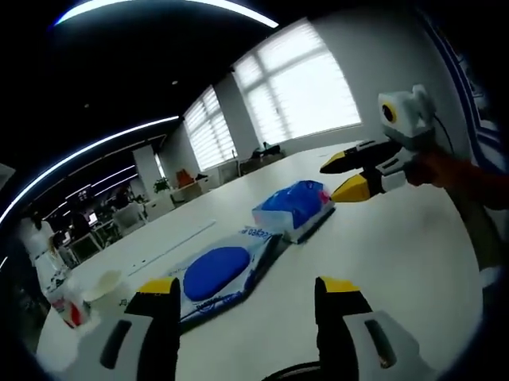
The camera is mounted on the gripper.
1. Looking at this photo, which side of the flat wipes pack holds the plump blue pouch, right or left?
right
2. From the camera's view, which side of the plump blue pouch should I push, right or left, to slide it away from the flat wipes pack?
left
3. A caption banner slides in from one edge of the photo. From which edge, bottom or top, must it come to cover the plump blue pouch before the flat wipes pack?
top
